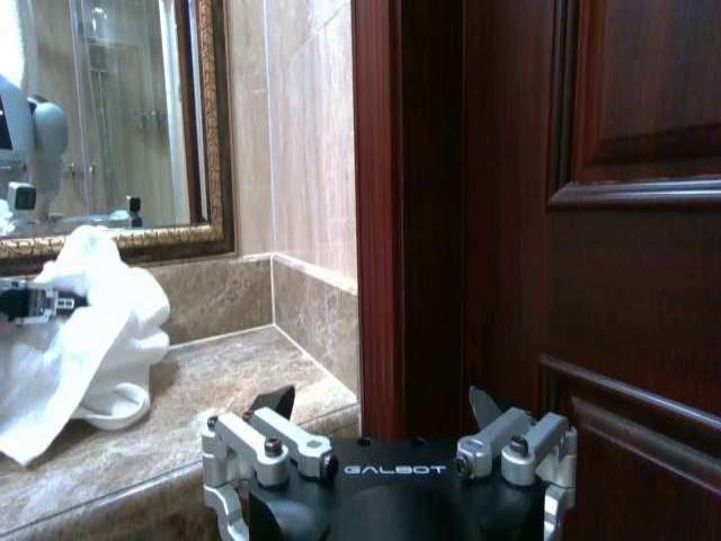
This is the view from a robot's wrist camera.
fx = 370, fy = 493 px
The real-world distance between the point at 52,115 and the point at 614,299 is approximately 156cm.
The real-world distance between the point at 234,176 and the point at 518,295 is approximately 59cm.
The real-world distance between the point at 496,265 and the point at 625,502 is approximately 21cm.
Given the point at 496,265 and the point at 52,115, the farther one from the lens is the point at 52,115.
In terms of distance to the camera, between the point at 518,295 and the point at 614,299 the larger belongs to the point at 518,295.
